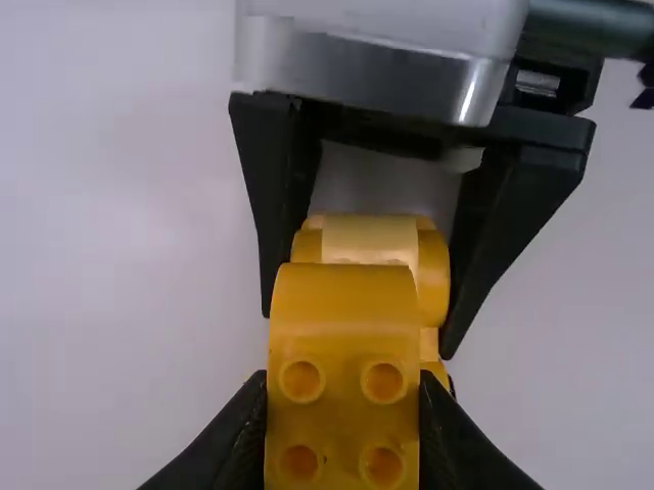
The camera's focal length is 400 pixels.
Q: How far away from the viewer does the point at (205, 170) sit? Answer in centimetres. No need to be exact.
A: I'd say 19 centimetres.
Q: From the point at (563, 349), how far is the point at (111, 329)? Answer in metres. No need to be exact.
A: It comes to 0.19 metres.
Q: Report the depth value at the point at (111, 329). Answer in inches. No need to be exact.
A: The camera is 7 inches from the point at (111, 329).
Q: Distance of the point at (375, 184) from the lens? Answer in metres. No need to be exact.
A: Close to 0.18 metres.
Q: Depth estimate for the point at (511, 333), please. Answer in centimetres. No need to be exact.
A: It's about 16 centimetres away.
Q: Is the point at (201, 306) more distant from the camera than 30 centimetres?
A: no
